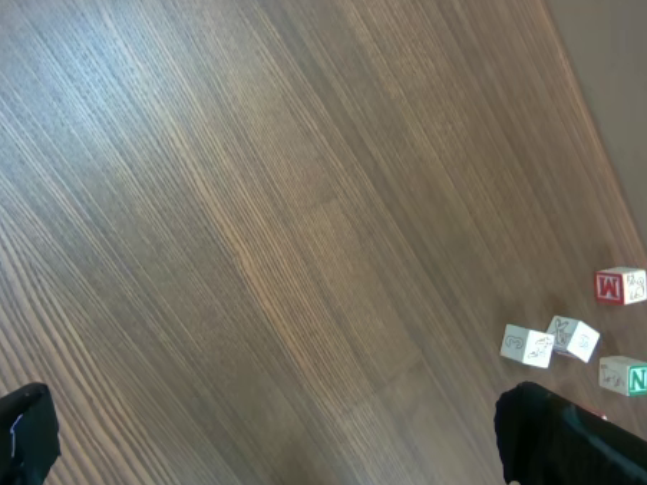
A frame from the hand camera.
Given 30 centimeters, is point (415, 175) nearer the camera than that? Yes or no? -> no
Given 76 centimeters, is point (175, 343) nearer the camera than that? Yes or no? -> yes
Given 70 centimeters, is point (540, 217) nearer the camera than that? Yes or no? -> yes
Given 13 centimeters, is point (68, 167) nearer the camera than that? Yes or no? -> no
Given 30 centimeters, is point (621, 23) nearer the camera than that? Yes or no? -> no
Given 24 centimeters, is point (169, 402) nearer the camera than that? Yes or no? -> no
